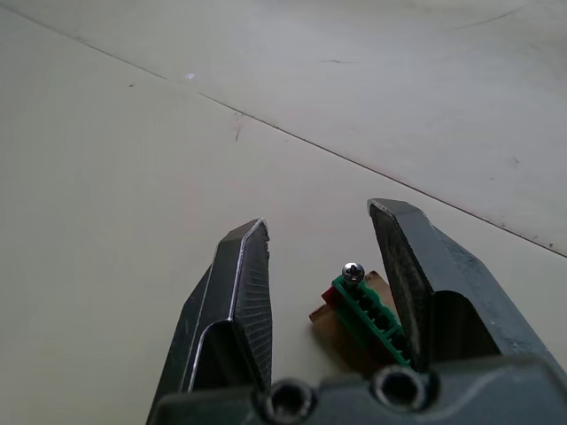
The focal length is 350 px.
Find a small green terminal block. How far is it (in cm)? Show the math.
Position in the image: (361, 312)
Endpoints: (354, 337), (389, 310)
Apparent size = sqrt((389 - 354)^2 + (337 - 310)^2) = 44 px
Physical size: about 1.3 cm
Distance = focal length * physical size / apparent size = 350 * 1.3 / 44 = 10.3 cm
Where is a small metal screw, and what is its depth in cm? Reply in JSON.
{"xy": [353, 272], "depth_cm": 9.9}
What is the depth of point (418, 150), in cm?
15.0
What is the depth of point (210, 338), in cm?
6.1
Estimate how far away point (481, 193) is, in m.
0.136
